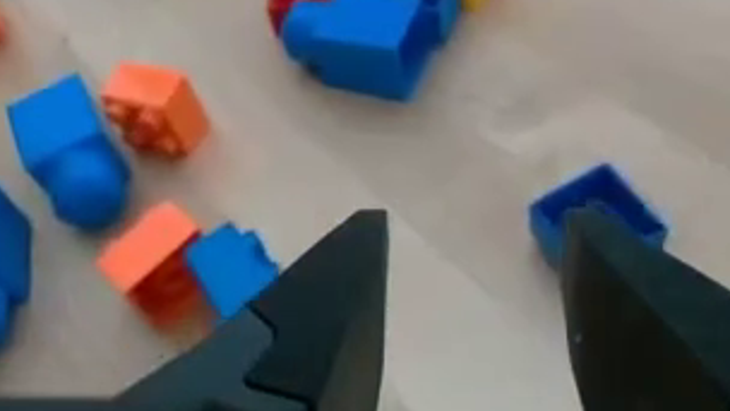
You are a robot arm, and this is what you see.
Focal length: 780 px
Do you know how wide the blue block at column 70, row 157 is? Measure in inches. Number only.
1.2
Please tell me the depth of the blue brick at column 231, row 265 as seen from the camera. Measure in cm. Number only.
25.0
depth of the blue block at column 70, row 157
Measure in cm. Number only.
29.4
